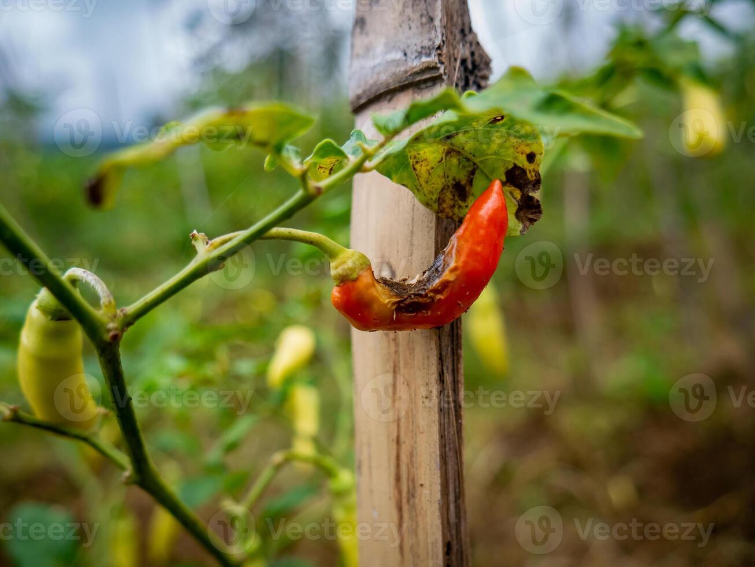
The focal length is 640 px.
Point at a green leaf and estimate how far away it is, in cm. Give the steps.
Position in the image: (488, 144)
Opposite edges: (378, 169), (636, 126)
Span in the image = sqrt((636 - 378)**2 + (169 - 126)**2) = 262 px
Physical span ~ 5.0 cm
Distance from the camera = focal length * physical span / span in the image = 640 * 5.0 / 262 = 12.2 cm
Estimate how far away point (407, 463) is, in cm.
14.1
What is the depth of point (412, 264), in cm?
13.9
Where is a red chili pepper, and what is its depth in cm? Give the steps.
Position in the image: (433, 282)
Opposite edges: (347, 319), (507, 227)
Span in the image = sqrt((507 - 347)**2 + (319 - 227)**2) = 185 px
Physical span ~ 3.5 cm
Distance from the camera = focal length * physical span / span in the image = 640 * 3.5 / 185 = 12.1 cm
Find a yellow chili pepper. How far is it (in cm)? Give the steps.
Position in the image: (54, 371)
Opposite edges: (35, 299), (74, 426)
Span in the image = sqrt((74 - 35)**2 + (426 - 299)**2) = 133 px
Physical span ~ 2.9 cm
Distance from the camera = focal length * physical span / span in the image = 640 * 2.9 / 133 = 14.0 cm
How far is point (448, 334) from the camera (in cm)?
13.8
